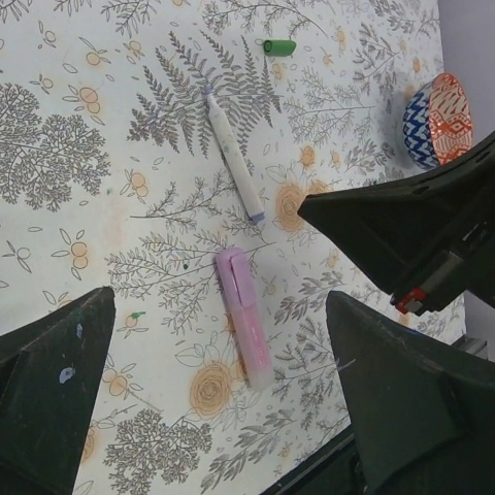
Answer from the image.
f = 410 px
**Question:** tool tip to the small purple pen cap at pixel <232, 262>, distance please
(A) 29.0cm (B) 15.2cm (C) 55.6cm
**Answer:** B

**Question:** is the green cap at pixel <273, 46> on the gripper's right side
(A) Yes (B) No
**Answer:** A

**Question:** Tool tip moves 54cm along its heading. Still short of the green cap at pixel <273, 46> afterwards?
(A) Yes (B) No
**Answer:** B

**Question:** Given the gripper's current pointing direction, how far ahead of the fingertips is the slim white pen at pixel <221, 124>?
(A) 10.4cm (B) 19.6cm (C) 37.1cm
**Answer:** B

